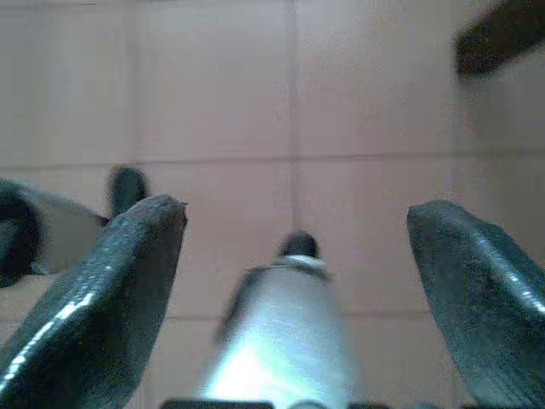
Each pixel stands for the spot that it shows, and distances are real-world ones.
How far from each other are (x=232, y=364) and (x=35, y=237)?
245 millimetres

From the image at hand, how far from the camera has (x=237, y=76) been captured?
2.079ft

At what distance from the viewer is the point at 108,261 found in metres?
0.064

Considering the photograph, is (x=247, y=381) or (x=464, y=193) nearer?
(x=247, y=381)

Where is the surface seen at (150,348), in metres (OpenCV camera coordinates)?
(-0.028, 0.033, 0.077)

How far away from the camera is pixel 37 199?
301mm

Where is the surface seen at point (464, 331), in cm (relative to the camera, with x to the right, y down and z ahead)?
(4.1, 2.8, 7.3)

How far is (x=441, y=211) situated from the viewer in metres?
0.090

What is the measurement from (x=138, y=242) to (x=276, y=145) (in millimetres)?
578

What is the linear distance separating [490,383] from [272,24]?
0.667m

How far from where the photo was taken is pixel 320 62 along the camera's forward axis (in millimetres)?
629

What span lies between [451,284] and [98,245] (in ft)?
0.248

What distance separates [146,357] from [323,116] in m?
0.600

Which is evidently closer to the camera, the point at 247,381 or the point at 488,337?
the point at 488,337

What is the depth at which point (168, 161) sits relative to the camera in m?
0.643

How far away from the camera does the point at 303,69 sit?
2.067ft

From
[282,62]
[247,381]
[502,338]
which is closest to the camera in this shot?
[502,338]

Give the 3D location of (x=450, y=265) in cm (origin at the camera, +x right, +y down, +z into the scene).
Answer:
(4.0, 1.5, 7.8)

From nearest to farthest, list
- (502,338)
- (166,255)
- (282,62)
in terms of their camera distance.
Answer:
(502,338) → (166,255) → (282,62)

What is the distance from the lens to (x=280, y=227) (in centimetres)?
64.0

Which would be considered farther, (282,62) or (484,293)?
(282,62)

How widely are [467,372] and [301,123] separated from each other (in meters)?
0.589

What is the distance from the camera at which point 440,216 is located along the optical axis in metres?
0.087
